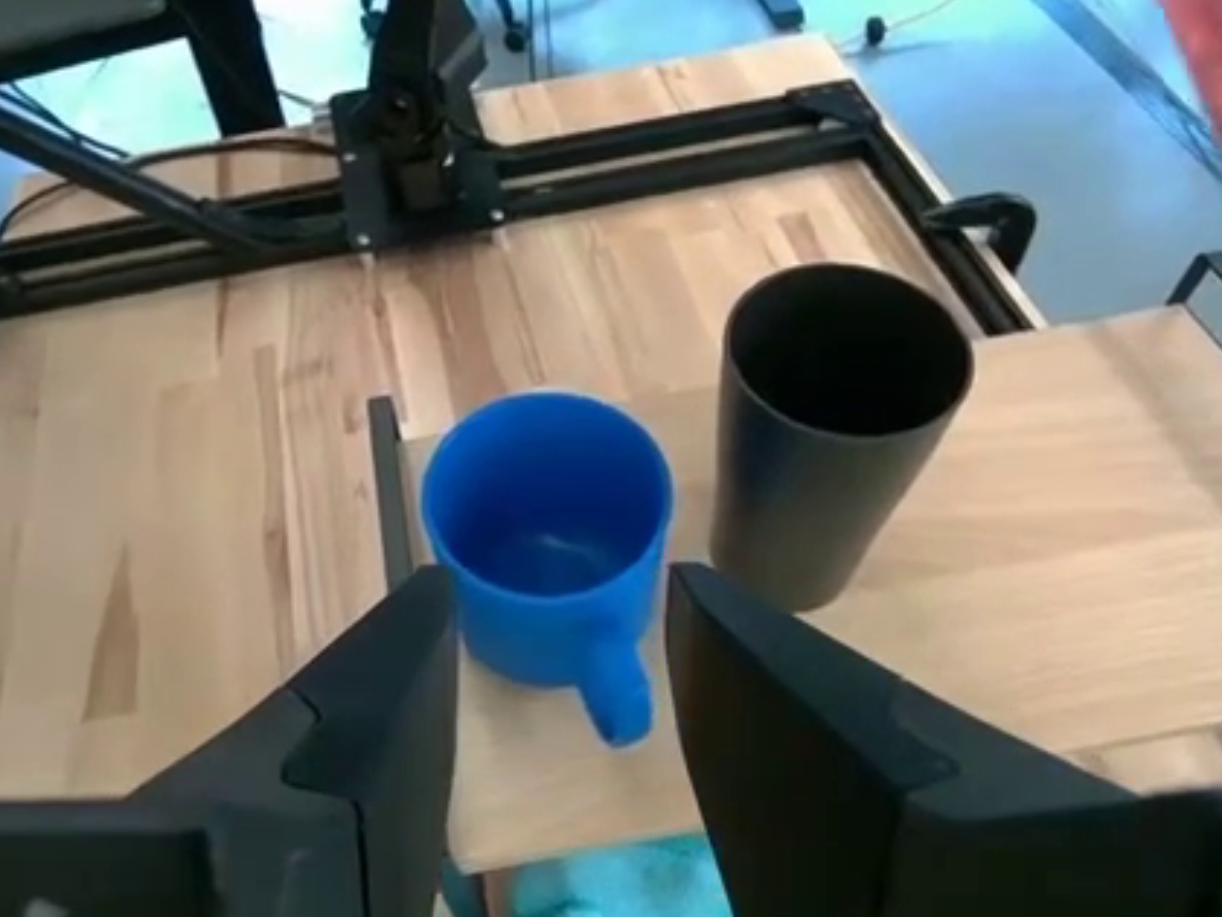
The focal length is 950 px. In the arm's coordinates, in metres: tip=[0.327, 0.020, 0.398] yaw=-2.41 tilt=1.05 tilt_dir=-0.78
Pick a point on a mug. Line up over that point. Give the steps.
Mug: pixel (548, 525)
Going straight down, the gripper lands: below the image
Error right in the image ≈ -0.008 m
Error up in the image ≈ 0.169 m
Image right, in the arm's axes = (cos(yaw), sin(yaw)) = (cos(-2.41), sin(-2.41)) = (-0.744, -0.668)
Image up, in the arm's axes = (-sin(yaw), cos(yaw)) = (0.668, -0.744)
Move = error right · image right + error up · image up = -0.008 · (-0.744, -0.668) + 0.169 · (0.668, -0.744) = (0.119, -0.120) m
New position = tip + move = (0.327, 0.020) + (0.119, -0.120) = (0.446, -0.100) m
Length of the move = √(0.119² + (-0.120)²) = 0.169 m
Lined up before the move (within 0.02 m)? 0.169 ≥ 0.02, so no
